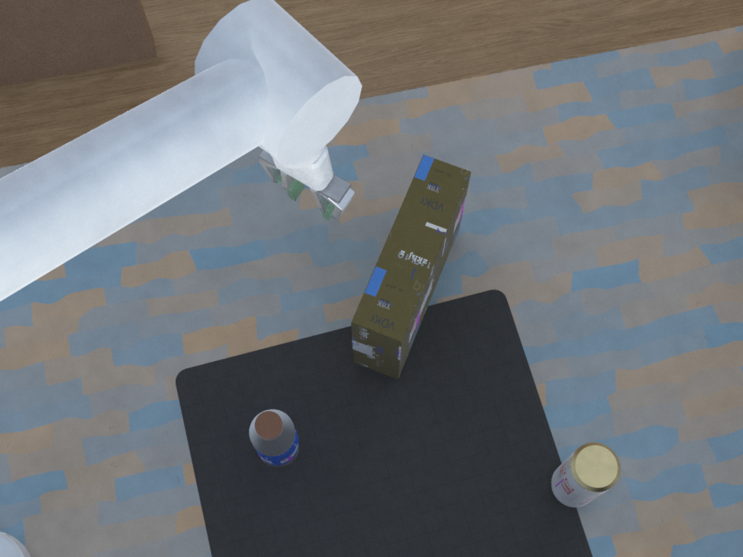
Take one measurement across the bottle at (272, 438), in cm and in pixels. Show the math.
Physical size ≈ 4.9 cm
Opposite edges: (254, 448), (294, 428)
Size in the image = √((294 − 254)² + (448 − 428)²) = 45 px
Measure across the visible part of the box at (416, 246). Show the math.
Physical size ≈ 26.4 cm
Opposite edges: (368, 367), (450, 164)
Size in the image = √((450 − 368)² + (367 − 164)²) = 219 px
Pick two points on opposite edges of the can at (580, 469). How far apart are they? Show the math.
Physical size ≈ 5.0 cm
Opposite edges: (569, 457), (602, 493)
Size in the image = √((602 − 569)² + (493 − 457)²) = 49 px
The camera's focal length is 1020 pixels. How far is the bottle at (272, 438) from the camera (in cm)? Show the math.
Distance = focal length × physical size / size in the image = 1020 × 4.9 / 45 = 111.1 cm
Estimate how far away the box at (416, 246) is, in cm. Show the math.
Distance = focal length × physical size / size in the image = 1020 × 26.4 / 219 = 123.0 cm
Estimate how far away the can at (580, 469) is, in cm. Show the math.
Distance = focal length × physical size / size in the image = 1020 × 5.0 / 49 = 104.1 cm
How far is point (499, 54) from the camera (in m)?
2.283
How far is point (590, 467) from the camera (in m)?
1.077
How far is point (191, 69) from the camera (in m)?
2.270
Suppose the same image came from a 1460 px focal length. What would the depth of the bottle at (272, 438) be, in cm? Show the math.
Distance = focal length × physical size / size in the image = 1460 × 4.9 / 45 = 159.0 cm
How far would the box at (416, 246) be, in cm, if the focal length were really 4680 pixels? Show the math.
Distance = focal length × physical size / size in the image = 4680 × 26.4 / 219 = 564.2 cm
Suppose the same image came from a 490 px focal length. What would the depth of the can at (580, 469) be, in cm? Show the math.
Distance = focal length × physical size / size in the image = 490 × 5.0 / 49 = 50.0 cm
